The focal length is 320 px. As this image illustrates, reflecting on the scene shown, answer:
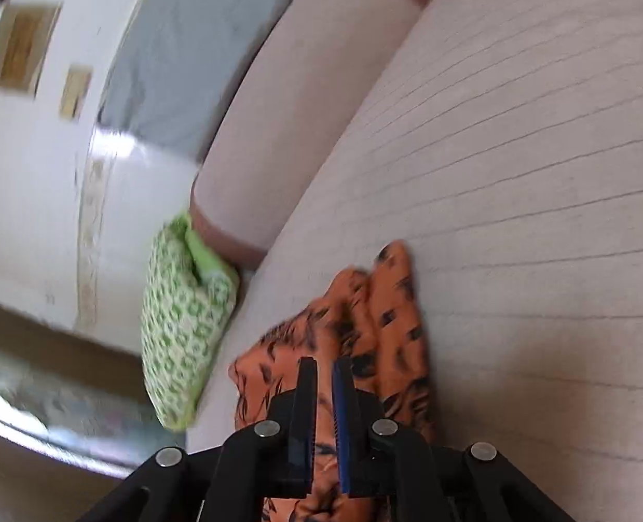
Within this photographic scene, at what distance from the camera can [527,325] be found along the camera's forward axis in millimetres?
158

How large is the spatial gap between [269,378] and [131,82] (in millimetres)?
773

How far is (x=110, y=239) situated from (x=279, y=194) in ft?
2.543

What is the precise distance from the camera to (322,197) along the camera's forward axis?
524mm

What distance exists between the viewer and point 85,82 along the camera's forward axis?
0.637m

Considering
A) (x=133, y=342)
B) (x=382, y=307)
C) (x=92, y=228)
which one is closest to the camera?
(x=382, y=307)

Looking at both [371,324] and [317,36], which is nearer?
[371,324]

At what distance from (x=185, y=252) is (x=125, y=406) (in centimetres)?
85.5

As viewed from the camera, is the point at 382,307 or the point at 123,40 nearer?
the point at 382,307

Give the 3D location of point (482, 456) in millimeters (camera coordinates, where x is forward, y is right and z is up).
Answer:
(61, 41, -48)

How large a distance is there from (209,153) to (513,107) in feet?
2.136

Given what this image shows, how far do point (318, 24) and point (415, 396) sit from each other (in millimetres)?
606

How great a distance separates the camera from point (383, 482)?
0.062m

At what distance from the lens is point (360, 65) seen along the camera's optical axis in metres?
0.496

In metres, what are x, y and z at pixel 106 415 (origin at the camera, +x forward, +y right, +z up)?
(0.980, -0.899, -0.634)

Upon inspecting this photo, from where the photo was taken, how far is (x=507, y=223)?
0.643 ft

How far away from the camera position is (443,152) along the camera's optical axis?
286mm

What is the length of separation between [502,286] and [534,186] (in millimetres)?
75

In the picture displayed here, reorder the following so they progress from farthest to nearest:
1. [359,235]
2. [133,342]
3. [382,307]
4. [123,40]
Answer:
1. [133,342]
2. [123,40]
3. [359,235]
4. [382,307]

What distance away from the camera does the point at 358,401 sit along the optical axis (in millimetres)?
93

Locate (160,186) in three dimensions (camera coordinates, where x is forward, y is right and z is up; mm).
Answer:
(903, -512, 245)

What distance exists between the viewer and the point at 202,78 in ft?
1.971

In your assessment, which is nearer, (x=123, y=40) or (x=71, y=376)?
(x=123, y=40)
